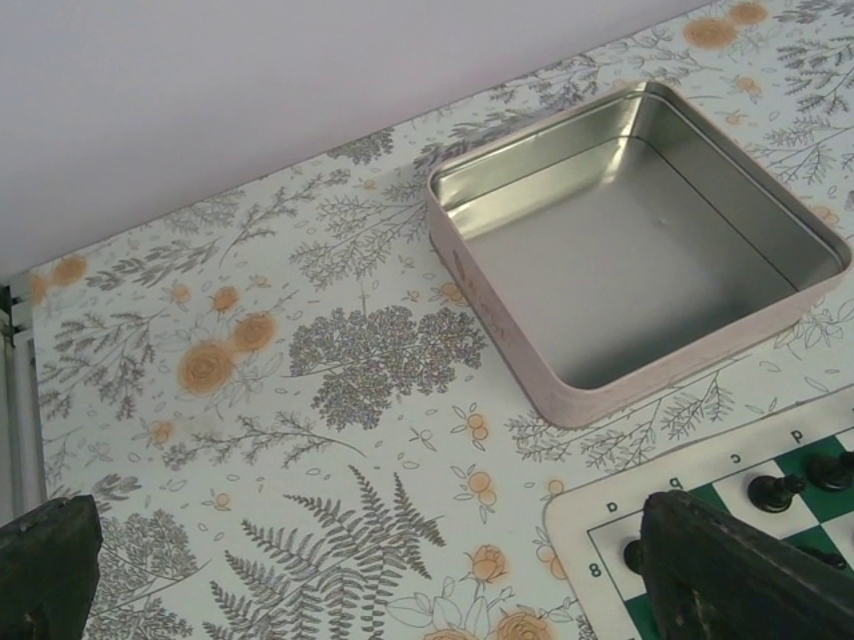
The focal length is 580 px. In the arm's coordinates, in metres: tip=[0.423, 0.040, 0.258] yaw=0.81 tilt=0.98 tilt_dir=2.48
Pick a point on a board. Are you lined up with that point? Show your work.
Board: at (767, 447)
Spot straight below the gripper: (435, 618)
Error right in the image ≈ 0.191 m
Error up in the image ≈ 0.084 m
Image right, in the arm's axes = (cos(yaw), sin(yaw)) = (cos(0.81), sin(0.81)) = (0.689, 0.724)
Image up, in the arm's axes = (-sin(yaw), cos(yaw)) = (-0.724, 0.689)
Move = error right * image right + error up * image up = 0.191 * (0.689, 0.724) + 0.084 * (-0.724, 0.689) = (0.071, 0.196) m
New position = tip + move = (0.423, 0.040) + (0.071, 0.196) = (0.494, 0.236) m
Distance to move = sqrt(0.071^2 + 0.196^2) = 0.208 m
Lined up (within 0.02 m)? 0.208 >= 0.02, so no
